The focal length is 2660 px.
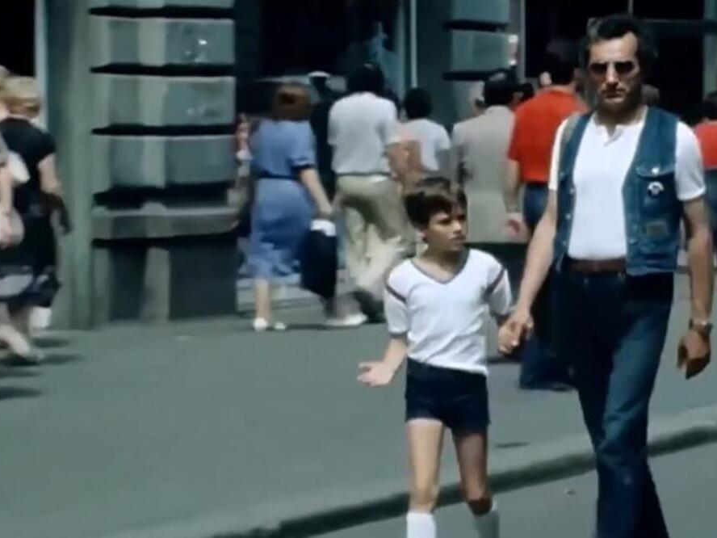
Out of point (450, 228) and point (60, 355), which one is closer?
point (450, 228)

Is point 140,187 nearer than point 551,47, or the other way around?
point 551,47

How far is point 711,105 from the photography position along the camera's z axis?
21773 millimetres

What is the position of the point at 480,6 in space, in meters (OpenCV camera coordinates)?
(0.98, -2.10, 21.25)

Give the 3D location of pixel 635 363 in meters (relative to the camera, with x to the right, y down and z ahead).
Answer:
(0.86, 0.29, 8.27)

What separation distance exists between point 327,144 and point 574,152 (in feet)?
37.8

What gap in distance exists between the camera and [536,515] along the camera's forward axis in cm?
1052

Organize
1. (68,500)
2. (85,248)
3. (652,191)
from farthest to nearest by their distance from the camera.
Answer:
1. (85,248)
2. (68,500)
3. (652,191)

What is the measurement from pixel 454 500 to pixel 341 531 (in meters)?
0.82

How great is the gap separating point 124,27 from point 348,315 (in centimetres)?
247

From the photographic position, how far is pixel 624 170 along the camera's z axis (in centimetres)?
823

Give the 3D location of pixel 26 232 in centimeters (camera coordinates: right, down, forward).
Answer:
(-185, -21, 1486)

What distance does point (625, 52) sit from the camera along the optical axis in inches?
324

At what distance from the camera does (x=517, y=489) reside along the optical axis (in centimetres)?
1112

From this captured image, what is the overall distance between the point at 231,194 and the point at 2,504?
339 inches

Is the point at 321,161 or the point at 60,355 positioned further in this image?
the point at 321,161

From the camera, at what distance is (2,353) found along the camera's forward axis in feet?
51.8

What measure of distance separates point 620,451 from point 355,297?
993 cm

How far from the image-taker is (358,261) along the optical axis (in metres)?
18.2

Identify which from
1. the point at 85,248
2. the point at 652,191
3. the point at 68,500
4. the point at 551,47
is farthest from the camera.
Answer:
the point at 85,248

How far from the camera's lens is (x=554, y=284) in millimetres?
8522

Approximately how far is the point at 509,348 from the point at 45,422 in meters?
4.74

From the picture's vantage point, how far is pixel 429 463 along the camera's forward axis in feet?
27.8
